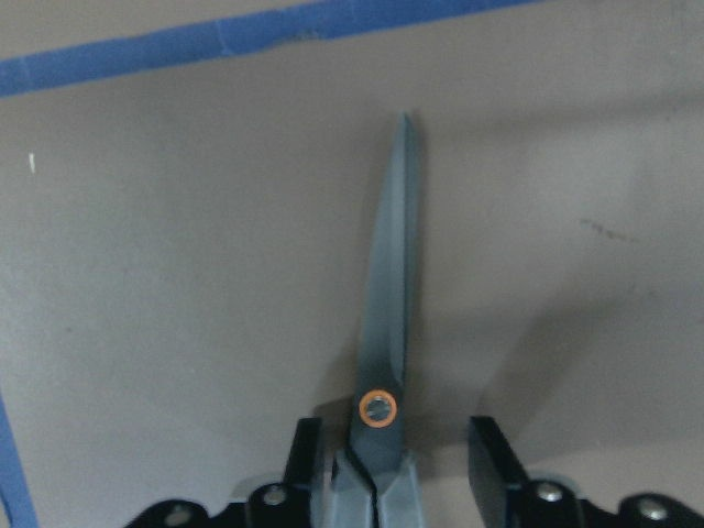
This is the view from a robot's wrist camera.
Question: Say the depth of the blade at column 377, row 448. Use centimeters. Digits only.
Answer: 14.5

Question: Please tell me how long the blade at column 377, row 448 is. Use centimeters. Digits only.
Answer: 9.9

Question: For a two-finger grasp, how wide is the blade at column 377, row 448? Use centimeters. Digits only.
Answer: 1.3

